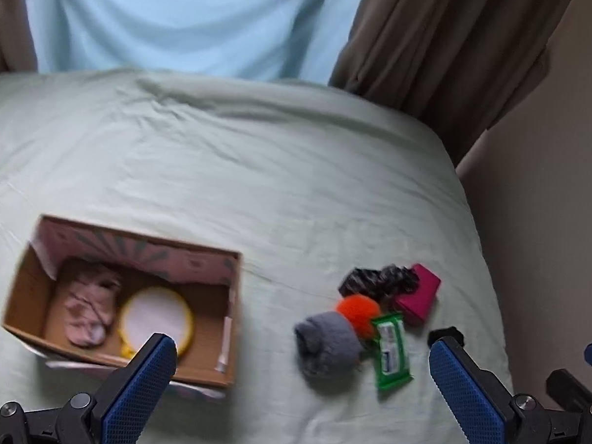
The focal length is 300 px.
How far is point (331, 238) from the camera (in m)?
0.55
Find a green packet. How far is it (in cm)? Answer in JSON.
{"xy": [392, 366], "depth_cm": 41.9}
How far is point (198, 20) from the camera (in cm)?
71.9
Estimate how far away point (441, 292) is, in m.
0.55
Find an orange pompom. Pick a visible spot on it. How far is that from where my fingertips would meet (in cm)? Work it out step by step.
Where the fingertips would meet: at (304, 331), depth ≈ 13.1 cm
Orange pompom: at (357, 308), depth ≈ 43.6 cm
Forward = object depth - fingertip depth = 43.6 - 13.1 = 30.5 cm
Right of the fingertips ≈ 7.8 cm
Down from the fingertips ≈ 4.8 cm
Straight-line distance = √(forward² + right² + down²) = √(30.5² + 7.8² + 4.8²) = 31.8 cm
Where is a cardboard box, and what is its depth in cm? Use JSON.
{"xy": [201, 273], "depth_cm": 41.3}
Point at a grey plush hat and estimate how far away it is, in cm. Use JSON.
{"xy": [329, 346], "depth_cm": 37.8}
